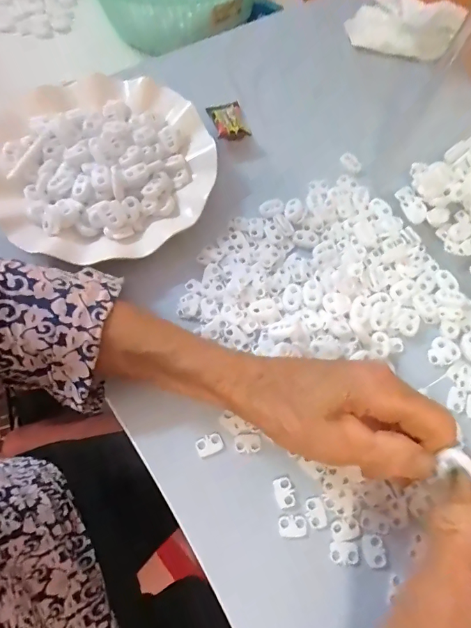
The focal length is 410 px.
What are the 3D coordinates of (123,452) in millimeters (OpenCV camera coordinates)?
(-126, 156, 467)

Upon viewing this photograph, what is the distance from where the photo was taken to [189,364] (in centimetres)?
24.9

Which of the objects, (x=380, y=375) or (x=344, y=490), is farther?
(x=344, y=490)

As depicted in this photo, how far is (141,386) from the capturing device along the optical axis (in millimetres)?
306

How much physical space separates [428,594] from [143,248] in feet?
0.892

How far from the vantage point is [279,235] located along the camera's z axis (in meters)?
0.349

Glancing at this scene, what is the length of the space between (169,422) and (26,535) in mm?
159

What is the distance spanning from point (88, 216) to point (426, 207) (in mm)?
278

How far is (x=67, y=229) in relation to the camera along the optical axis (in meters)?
0.325

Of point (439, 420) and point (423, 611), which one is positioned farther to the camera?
point (439, 420)

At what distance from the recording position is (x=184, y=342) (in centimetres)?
25.7

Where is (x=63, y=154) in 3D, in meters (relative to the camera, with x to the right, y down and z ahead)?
(-0.144, -0.134, 0.346)

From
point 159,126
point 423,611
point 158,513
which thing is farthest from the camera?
point 158,513

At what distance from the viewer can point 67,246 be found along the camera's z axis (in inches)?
12.61

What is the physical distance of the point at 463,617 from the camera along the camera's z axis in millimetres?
175

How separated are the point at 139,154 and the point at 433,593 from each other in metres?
0.342

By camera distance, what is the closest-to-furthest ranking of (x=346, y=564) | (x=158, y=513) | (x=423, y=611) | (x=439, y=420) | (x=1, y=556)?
1. (x=423, y=611)
2. (x=439, y=420)
3. (x=346, y=564)
4. (x=1, y=556)
5. (x=158, y=513)

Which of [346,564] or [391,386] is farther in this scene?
[346,564]

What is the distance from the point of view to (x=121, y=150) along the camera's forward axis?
337 mm

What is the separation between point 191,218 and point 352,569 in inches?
10.65

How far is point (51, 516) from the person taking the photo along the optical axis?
0.376 m

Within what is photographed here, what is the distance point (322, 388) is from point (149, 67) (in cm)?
38.6

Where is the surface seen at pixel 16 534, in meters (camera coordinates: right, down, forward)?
(-0.174, 0.175, 0.328)
